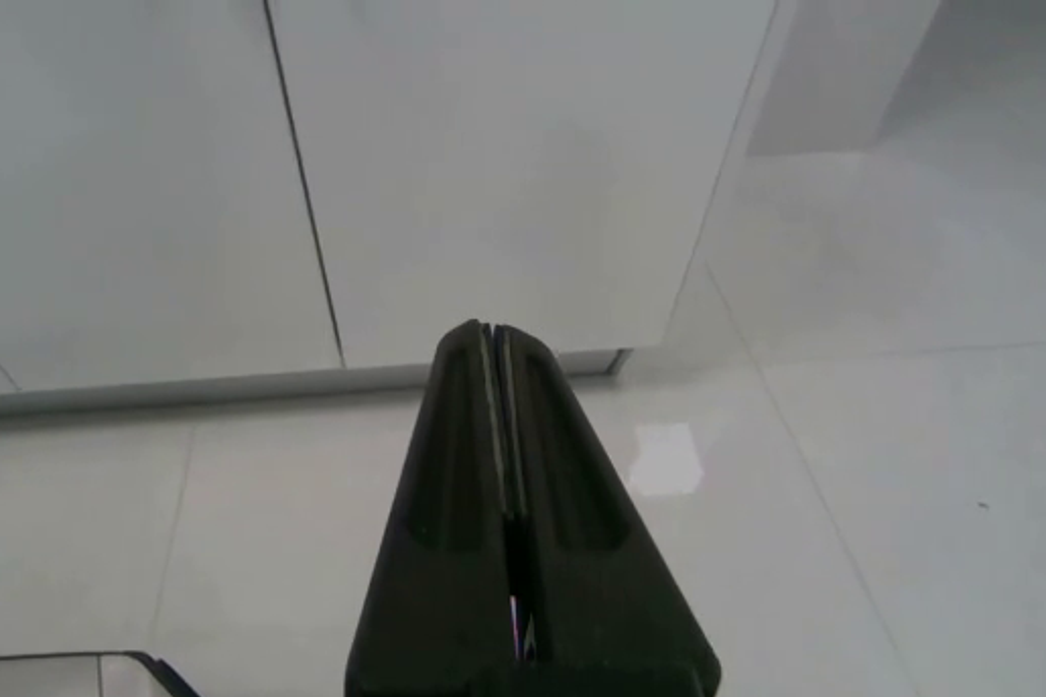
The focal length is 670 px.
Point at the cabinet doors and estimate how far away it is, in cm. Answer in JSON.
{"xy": [506, 163], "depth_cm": 63.6}
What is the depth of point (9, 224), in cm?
62.2
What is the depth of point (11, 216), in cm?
61.7
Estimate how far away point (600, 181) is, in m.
0.664
